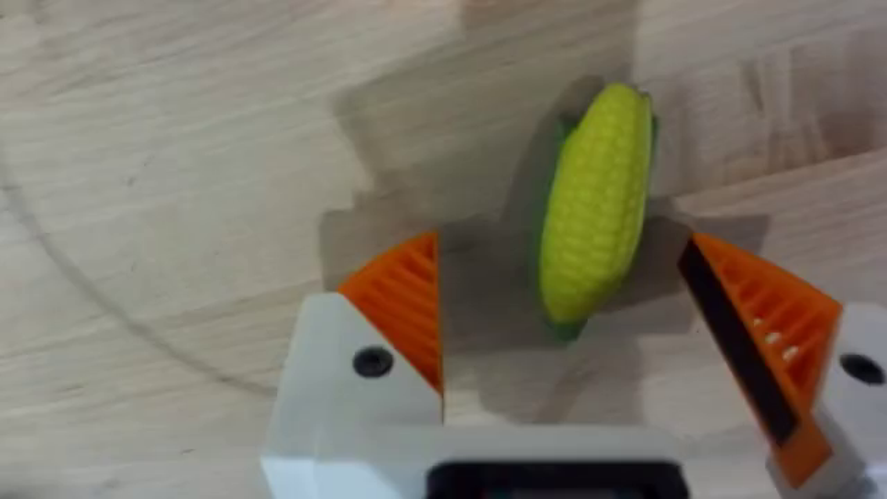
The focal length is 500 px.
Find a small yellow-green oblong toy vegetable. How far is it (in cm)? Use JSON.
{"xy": [592, 222], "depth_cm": 16.0}
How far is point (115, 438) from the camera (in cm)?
23.0
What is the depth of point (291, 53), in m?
0.17
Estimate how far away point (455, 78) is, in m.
0.18
